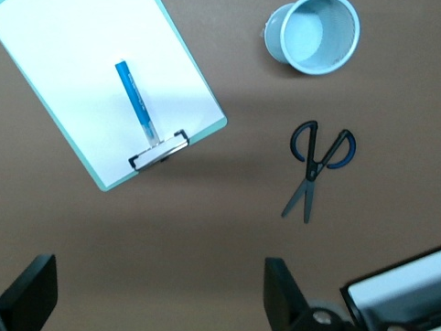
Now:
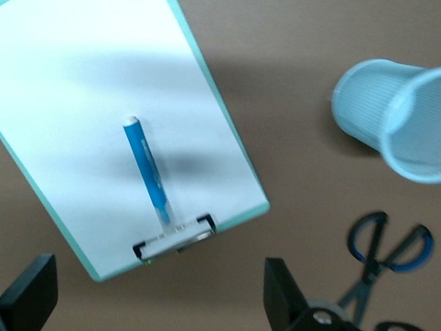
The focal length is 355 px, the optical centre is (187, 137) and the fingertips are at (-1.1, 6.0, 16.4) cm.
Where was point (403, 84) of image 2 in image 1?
[289, 9]
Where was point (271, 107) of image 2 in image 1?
[220, 45]
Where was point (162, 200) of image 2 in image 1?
[146, 119]
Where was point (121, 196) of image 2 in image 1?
[117, 120]
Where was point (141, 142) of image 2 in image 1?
[128, 76]
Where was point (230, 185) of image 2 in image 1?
[196, 106]
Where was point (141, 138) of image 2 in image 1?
[127, 73]
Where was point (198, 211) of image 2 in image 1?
[174, 128]
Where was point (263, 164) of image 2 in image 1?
[219, 88]
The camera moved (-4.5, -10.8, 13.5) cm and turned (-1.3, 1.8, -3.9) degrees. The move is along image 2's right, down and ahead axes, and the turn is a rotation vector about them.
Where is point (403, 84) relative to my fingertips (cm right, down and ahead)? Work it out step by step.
Match in image 1: (289, 9)
Lens distortion: small
Without the rotation = (289, 9) rotated by (1.3, -1.8, 3.9) degrees = (287, 8)
Disparity in x = 287 − 403 = -116 px
Pixels from centre = 287 − 187 = 100 px
Depth = (focal length × move right − pixels from centre × move ahead) ÷ disparity = (355 × (-4.5) − 100 × 13.5) ÷ (-116) = (-1597.5 − 1350) ÷ (-116) = -2947.5 ÷ (-116) = 25.4 cm
Right of the camera ≈ 15.7 cm
Down from the camera ≈ -3.9 cm
From the fingertips = (right, down, depth) − fingertips = (15.7, -3.9, 25.4) − (-1.1, 6.0, 16.4) = (16.8, -9.9, 9.0) cm
If I closed now, would that point be between the fingertips? no
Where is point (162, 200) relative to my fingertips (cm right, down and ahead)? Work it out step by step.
Match in image 1: (146, 119)
Lens distortion: small
Without the rotation = (146, 119) rotated by (1.3, -1.8, 3.9) degrees = (136, 108)
Disparity in y = 108 − 200 = -92 px
Pixels from centre = 108 − 137 = -29 px
Depth = (focal length × move down − pixels from centre × move ahead) ÷ disparity = (355 × (-10.8) − (-29) × 13.5) ÷ (-92) = (-3834 − (-391.5)) ÷ (-92) = -3442.5 ÷ (-92) = 37.4 cm
Right of the camera = (x − centre x) × depth ÷ focal length = (162 − 187) × 37.4 ÷ 355 = -2.6 cm
Down from the camera = (y − centre y) × depth ÷ focal length = (200 − 137) × 37.4 ÷ 355 = 6.6 cm
From the fingertips = (right, down, depth) − fingertips = (-2.6, 6.6, 37.4) − (-1.1, 6.0, 16.4) = (-1.5, 0.6, 21.0) cm
If I closed now, would that point be between the fingertips? no
